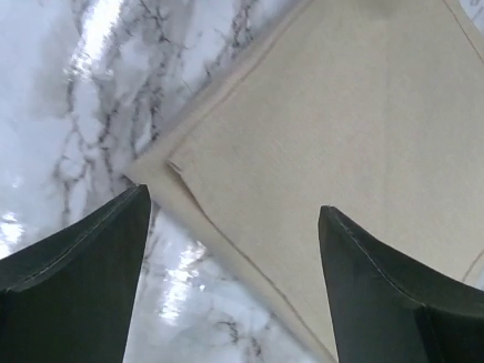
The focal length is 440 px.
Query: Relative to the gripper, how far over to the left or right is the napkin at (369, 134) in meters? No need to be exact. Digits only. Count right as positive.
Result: 0.09
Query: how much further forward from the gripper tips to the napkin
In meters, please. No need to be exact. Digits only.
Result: 0.12
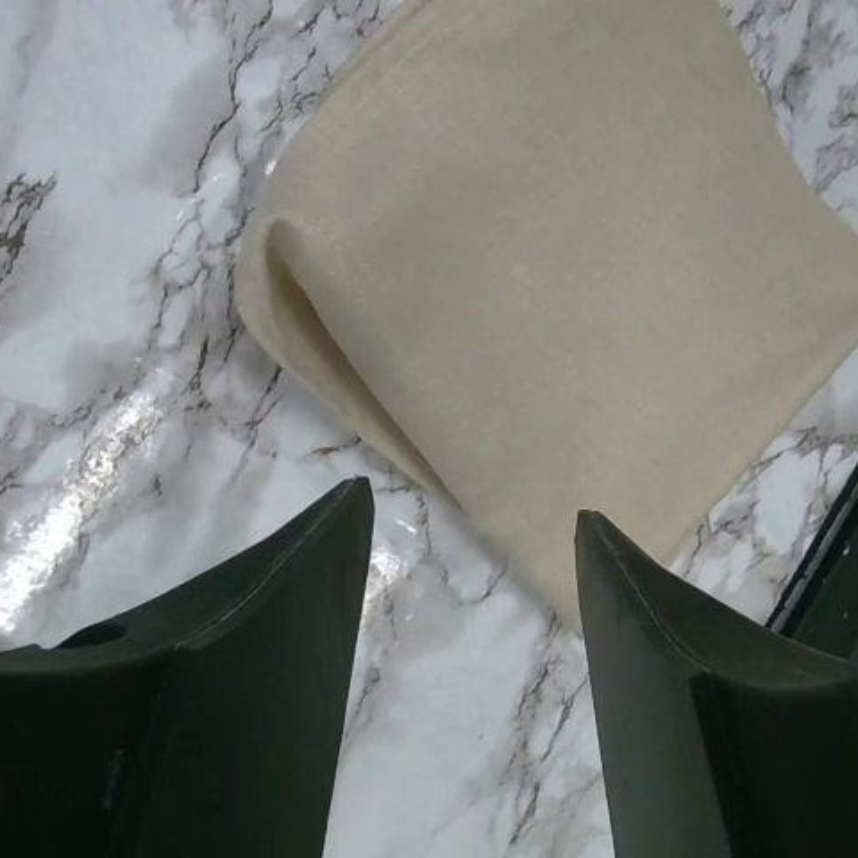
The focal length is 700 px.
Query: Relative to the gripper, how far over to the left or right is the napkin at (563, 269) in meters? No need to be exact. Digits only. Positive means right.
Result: 0.04
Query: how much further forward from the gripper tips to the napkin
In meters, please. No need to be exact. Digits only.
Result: 0.18
